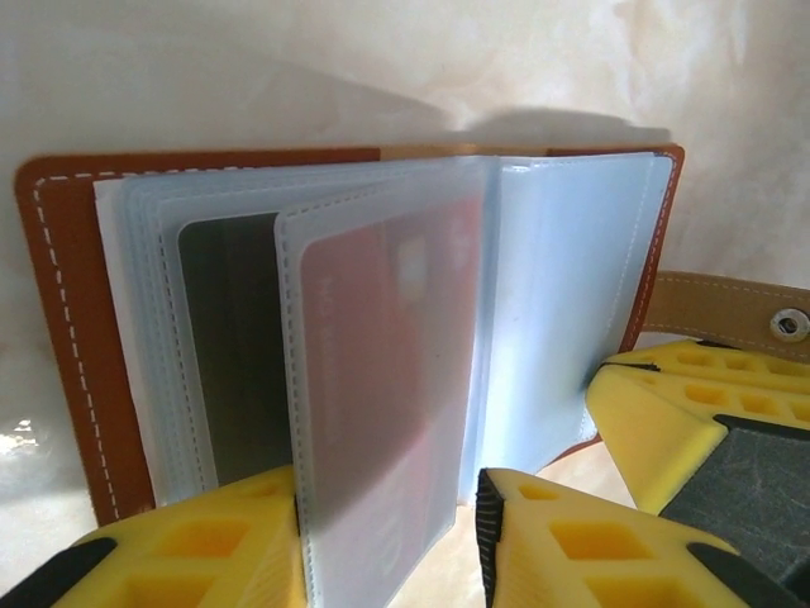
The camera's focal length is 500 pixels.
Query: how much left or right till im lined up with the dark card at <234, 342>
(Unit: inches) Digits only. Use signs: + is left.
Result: 1.1
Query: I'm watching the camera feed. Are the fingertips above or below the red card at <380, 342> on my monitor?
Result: below
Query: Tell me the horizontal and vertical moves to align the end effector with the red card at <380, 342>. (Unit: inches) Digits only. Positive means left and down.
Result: (0.1, -1.2)
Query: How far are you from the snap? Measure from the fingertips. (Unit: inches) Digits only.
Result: 4.7
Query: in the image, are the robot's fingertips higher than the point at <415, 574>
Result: yes
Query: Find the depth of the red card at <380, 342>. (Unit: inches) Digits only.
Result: 3.2
